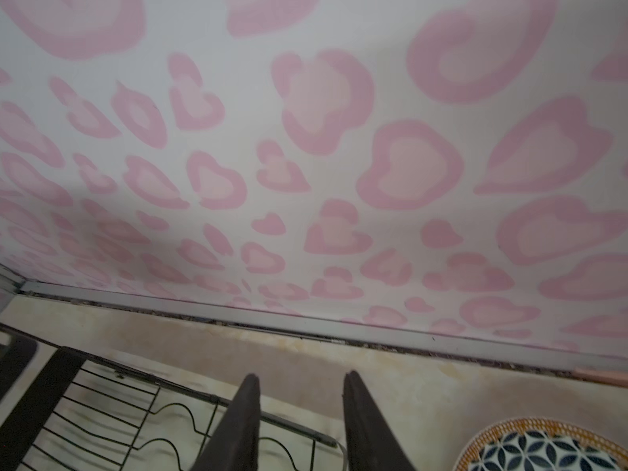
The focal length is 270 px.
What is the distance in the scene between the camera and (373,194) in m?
0.211

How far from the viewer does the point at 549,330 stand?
305 mm

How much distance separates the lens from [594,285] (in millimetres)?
240

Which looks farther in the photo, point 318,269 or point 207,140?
point 318,269

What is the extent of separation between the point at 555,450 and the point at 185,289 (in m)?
0.477

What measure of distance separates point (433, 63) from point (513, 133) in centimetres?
6.3

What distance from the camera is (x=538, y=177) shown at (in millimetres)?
177

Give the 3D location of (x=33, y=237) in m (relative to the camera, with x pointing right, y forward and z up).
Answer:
(-0.440, 0.388, -0.002)

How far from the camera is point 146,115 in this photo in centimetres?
19.3

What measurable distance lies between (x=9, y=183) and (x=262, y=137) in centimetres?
33.8

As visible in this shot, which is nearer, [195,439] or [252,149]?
[252,149]

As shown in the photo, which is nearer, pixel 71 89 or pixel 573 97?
pixel 573 97

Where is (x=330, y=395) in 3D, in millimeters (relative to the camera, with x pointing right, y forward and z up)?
(19, 332, -185)

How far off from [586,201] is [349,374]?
0.651ft

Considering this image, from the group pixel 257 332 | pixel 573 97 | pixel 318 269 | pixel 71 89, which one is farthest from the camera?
pixel 257 332

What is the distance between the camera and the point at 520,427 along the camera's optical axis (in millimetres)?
263

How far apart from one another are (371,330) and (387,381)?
6.5cm

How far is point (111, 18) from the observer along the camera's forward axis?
0.149 meters

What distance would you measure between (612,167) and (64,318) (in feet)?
2.375

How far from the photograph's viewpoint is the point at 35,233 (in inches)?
14.83

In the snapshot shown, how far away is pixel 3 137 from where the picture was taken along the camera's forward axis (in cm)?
23.7

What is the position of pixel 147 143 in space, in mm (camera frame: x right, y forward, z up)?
(-139, 213, 71)

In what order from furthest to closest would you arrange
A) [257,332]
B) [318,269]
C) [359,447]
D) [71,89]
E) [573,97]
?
[257,332] → [318,269] → [71,89] → [573,97] → [359,447]
